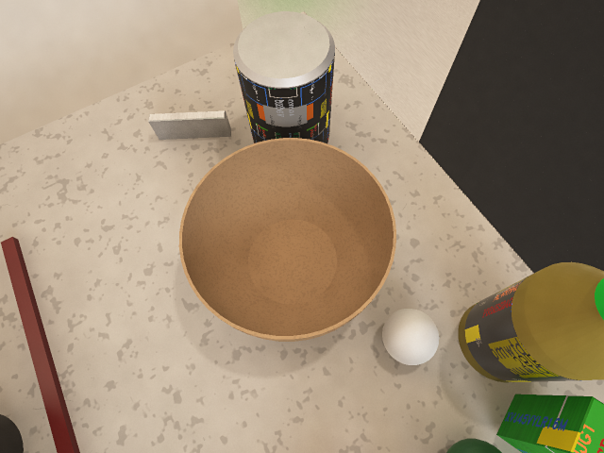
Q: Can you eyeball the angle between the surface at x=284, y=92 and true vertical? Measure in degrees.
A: 0 degrees.
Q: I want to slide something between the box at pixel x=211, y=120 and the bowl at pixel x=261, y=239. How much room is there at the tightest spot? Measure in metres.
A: 0.074 metres.
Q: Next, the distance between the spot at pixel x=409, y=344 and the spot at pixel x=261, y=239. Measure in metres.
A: 0.146 metres.
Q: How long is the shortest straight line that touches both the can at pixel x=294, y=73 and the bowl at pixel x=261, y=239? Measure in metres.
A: 0.018 metres.
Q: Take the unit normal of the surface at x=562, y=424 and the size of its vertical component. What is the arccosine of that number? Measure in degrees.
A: 90 degrees.
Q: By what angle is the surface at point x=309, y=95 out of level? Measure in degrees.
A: 90 degrees.
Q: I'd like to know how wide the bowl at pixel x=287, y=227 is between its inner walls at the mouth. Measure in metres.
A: 0.142 metres.
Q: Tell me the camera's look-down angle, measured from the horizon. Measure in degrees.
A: 67 degrees.
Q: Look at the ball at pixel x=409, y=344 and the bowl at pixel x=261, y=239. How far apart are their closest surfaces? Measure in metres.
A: 0.025 metres.
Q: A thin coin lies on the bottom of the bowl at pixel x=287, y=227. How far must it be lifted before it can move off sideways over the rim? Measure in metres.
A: 0.071 metres.
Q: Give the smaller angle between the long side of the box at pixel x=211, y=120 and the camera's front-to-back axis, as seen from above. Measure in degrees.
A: 89 degrees.
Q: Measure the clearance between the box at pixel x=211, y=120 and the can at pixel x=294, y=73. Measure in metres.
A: 0.023 metres.
